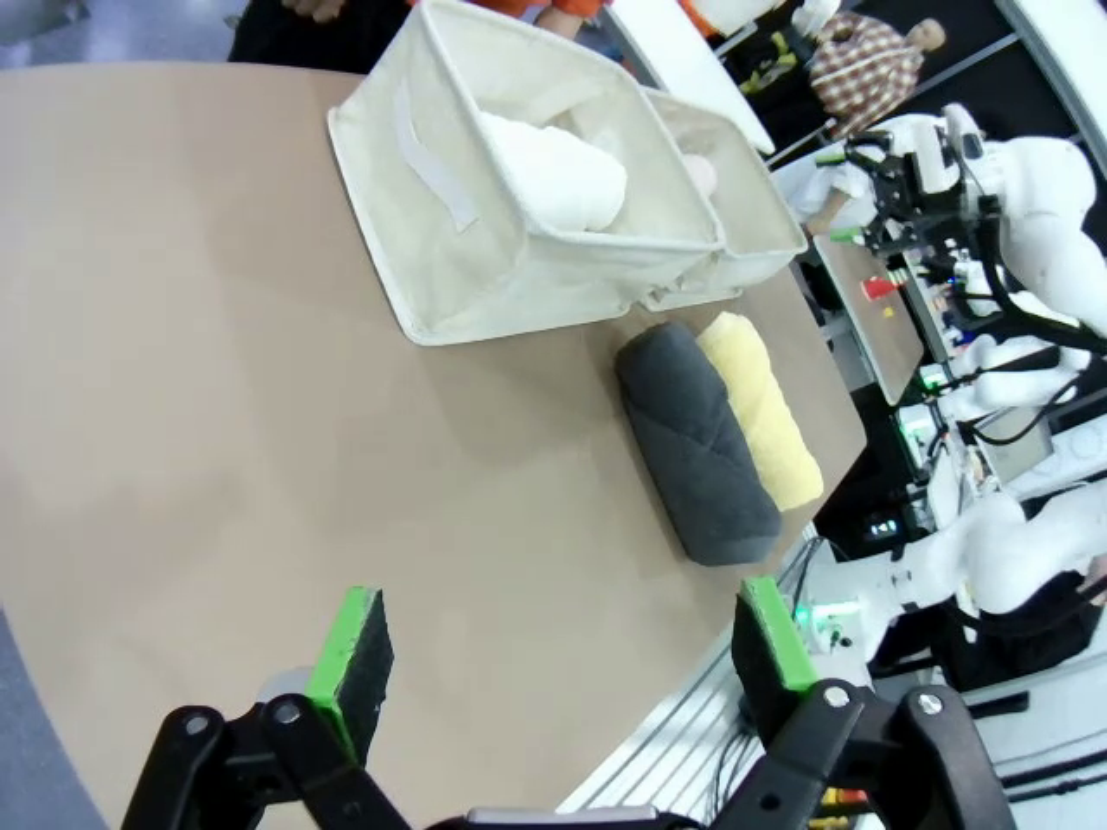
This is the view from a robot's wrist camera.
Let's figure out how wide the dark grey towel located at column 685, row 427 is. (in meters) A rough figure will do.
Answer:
0.09 meters
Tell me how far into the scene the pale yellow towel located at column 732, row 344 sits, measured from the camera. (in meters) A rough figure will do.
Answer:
0.64 meters
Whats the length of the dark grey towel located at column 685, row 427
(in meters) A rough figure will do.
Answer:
0.21 meters
